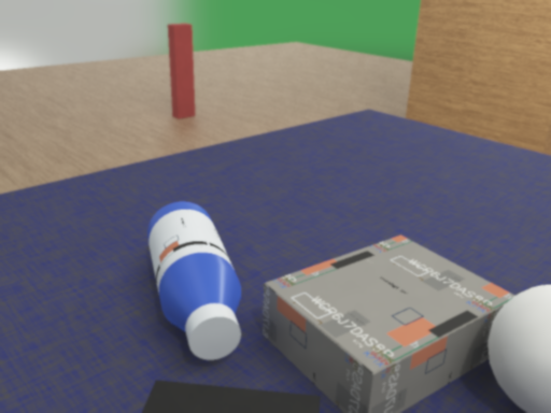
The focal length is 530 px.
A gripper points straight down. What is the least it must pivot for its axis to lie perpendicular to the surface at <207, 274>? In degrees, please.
26
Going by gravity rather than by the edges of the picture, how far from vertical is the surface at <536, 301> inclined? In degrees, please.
55
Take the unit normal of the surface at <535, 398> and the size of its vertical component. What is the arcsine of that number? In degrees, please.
12
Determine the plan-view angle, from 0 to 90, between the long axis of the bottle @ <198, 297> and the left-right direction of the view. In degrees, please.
73
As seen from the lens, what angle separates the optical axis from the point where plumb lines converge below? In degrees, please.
66
